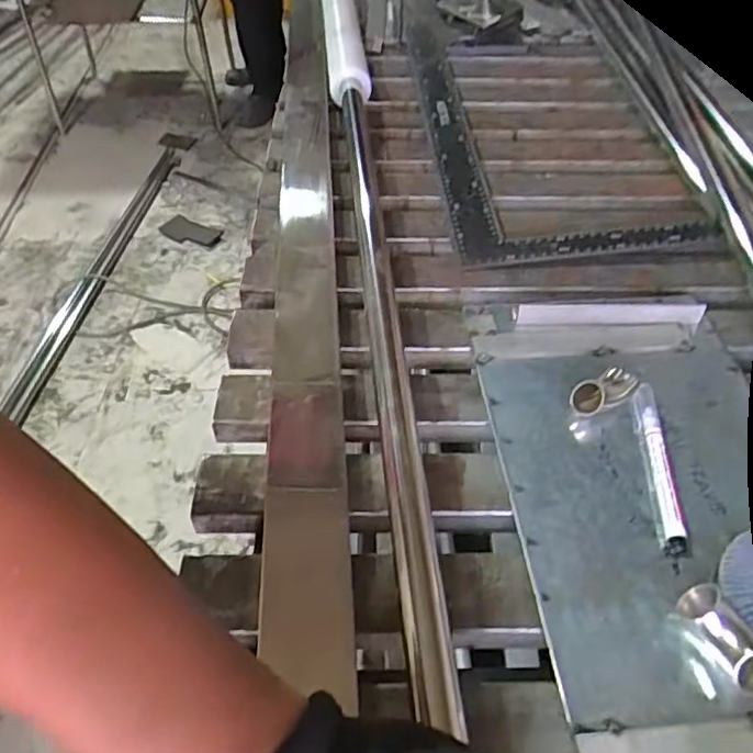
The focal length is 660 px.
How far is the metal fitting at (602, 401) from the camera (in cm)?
46.4
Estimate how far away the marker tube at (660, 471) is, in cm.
43.4
